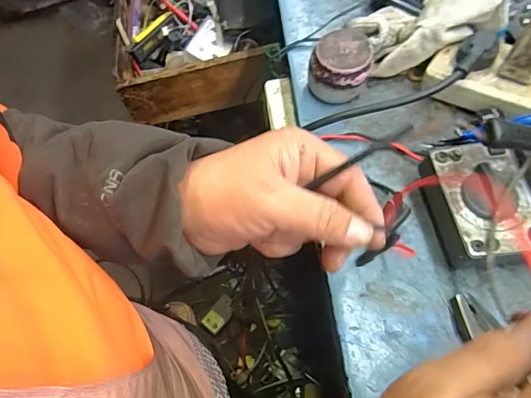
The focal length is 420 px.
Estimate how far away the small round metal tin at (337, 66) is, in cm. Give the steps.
Edge pixels: (341, 28), (341, 104)
Real size: about 8.0 cm
Apparent size = 104 - 28 = 76 px
Distance = focal length * real size / apparent size = 420 * 8.0 / 76 = 44.2 cm
